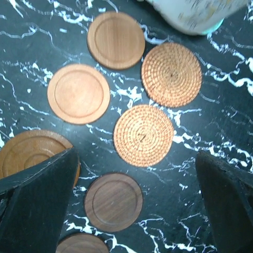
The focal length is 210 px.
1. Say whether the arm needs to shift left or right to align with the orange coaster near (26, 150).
left
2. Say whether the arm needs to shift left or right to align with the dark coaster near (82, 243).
left
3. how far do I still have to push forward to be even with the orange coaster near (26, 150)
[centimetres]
7.5
